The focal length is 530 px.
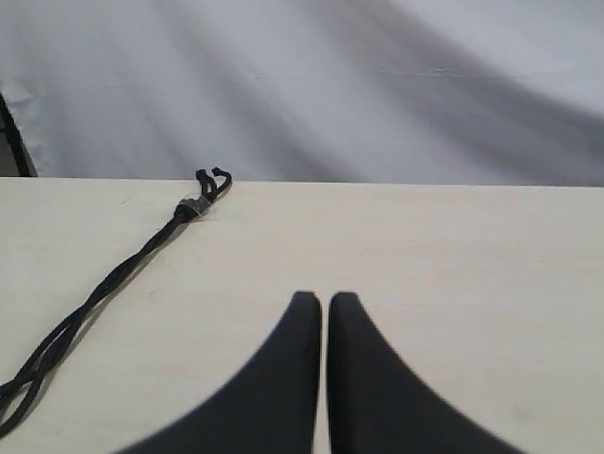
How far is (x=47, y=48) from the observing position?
1.117 meters

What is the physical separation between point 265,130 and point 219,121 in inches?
3.79

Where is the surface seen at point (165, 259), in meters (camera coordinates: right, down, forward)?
(-0.147, 0.034, 0.582)

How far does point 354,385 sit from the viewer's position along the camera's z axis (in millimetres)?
80

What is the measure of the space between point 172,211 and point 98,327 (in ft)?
0.761

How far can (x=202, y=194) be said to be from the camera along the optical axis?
27.65 inches

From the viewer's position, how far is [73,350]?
1.507 ft

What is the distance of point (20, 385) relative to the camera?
420 mm

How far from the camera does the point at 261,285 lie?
20.59 inches

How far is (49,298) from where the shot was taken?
53.2 cm

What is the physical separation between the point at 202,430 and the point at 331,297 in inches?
17.04

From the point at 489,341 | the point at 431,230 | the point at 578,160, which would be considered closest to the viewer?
the point at 489,341

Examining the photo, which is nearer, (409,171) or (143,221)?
(143,221)

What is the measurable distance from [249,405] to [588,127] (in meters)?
0.964

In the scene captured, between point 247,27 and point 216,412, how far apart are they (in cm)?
97.6

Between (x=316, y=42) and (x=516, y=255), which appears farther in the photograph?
(x=316, y=42)

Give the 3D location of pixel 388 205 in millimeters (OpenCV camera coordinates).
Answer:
(107, -26, 657)

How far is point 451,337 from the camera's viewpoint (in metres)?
0.436

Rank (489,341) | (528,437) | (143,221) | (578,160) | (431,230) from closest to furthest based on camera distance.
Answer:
(528,437)
(489,341)
(431,230)
(143,221)
(578,160)

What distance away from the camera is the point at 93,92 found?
1.125 m

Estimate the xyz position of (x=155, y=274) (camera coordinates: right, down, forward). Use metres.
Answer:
(-0.150, 0.048, 0.557)

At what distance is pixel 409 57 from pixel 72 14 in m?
0.671

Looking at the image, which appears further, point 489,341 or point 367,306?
point 367,306
